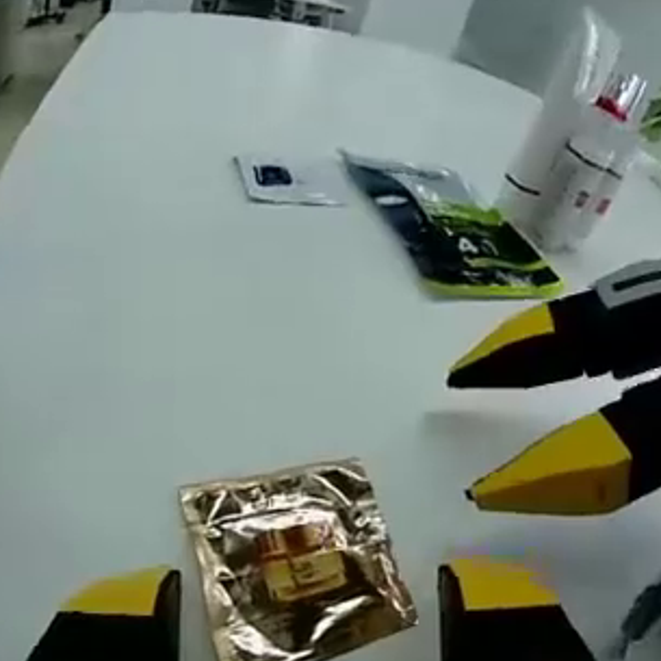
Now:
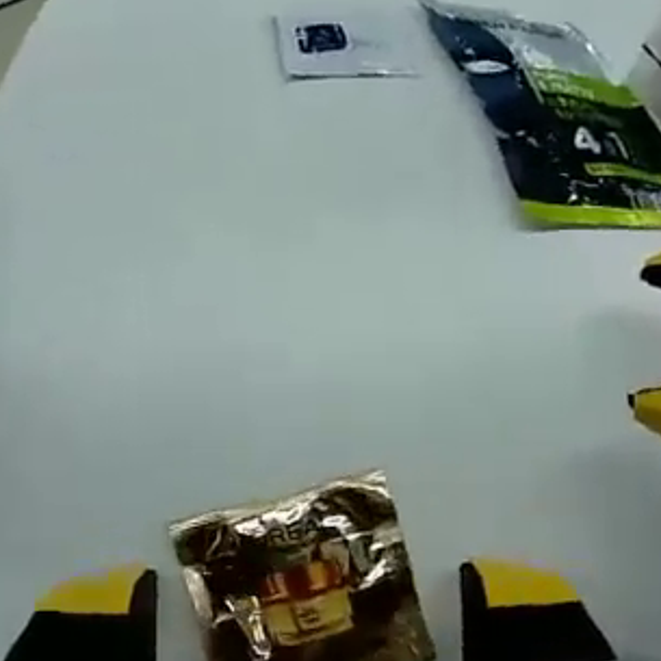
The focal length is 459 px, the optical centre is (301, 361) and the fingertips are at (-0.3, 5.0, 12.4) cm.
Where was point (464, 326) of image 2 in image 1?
[398, 362]
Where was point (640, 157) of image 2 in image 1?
[508, 253]
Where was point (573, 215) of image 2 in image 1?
[466, 292]
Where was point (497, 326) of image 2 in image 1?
[420, 364]
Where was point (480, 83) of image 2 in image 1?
[388, 211]
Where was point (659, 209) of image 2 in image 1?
[526, 285]
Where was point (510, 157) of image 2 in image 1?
[415, 260]
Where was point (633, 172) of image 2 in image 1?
[504, 263]
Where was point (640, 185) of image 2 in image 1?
[510, 271]
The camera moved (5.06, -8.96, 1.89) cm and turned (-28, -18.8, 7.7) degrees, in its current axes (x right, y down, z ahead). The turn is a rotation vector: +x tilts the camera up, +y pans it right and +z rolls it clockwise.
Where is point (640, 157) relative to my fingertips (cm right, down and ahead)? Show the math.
Match in image 1: (508, 253)
Lens distortion: too large to triangulate
Depth ≈ 18.3 cm
Right of the camera ≈ 18.7 cm
Down from the camera ≈ -11.3 cm
From the fingertips = (right, down, depth) - fingertips = (18.7, -11.3, 18.3) - (-0.3, 5.0, 12.4) = (19.0, -16.3, 5.9) cm
If I closed now, would that point be between the fingertips? no
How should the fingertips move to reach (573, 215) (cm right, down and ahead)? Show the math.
Match in image 1: (466, 292)
Lens distortion: too large to triangulate
Depth ≈ 17.4 cm
Right of the camera ≈ 12.3 cm
Down from the camera ≈ -6.6 cm
From the fingertips = (right, down, depth) - fingertips = (12.3, -6.6, 17.4) - (-0.3, 5.0, 12.4) = (12.6, -11.6, 5.0) cm
If I closed now, would that point be between the fingertips? no
